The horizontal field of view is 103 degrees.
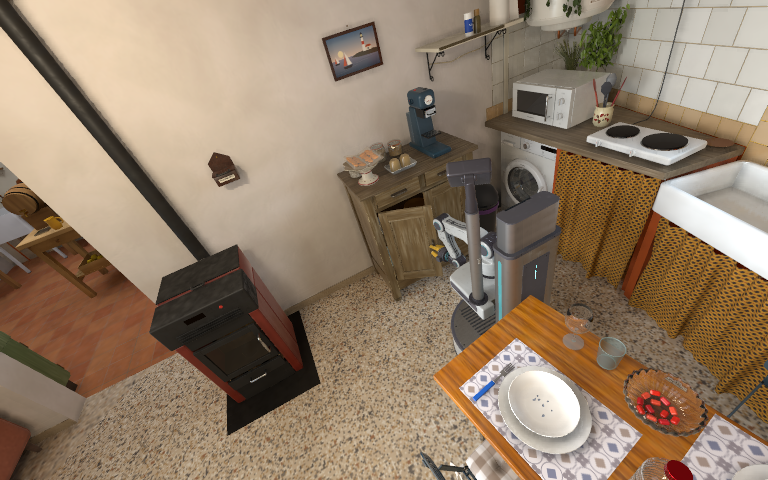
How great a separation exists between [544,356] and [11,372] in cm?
321.8

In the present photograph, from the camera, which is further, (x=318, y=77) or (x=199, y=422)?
(x=199, y=422)

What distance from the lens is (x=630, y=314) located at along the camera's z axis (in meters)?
1.916

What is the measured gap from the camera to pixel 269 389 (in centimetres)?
211.1

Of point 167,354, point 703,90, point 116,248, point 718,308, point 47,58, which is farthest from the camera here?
point 167,354

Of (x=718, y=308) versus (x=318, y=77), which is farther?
(x=318, y=77)

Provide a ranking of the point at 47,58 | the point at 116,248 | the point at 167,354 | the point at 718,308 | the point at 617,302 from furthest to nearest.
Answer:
the point at 167,354 > the point at 617,302 > the point at 116,248 > the point at 718,308 > the point at 47,58

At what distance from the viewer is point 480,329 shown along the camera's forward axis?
1.806m

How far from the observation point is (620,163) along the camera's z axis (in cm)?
164.0

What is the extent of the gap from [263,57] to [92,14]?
703mm

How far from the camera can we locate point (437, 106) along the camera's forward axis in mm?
2241

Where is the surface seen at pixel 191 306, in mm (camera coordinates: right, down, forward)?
(-1029, 356, 1636)

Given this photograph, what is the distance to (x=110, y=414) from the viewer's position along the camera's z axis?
2267 millimetres

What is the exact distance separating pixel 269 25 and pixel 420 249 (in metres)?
1.550

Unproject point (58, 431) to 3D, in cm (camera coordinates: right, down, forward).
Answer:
(-239.4, 140.9, 225.0)

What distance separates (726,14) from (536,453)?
207.5 cm

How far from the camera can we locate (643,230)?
1.745 meters

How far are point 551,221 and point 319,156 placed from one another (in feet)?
4.864

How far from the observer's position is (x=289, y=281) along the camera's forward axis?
245.6cm

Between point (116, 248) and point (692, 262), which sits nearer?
point (692, 262)

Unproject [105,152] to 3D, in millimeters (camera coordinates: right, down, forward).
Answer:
(-1448, -455, 1591)

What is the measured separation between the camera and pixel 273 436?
1.862m

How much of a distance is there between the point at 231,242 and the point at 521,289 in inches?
72.01
